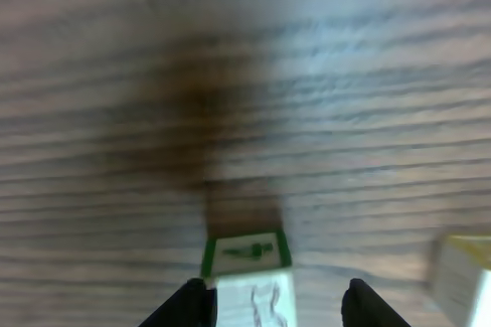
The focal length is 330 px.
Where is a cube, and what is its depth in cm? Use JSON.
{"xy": [246, 260], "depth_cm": 10.7}
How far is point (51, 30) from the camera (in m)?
0.102
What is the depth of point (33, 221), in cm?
12.0
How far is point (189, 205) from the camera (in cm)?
12.2
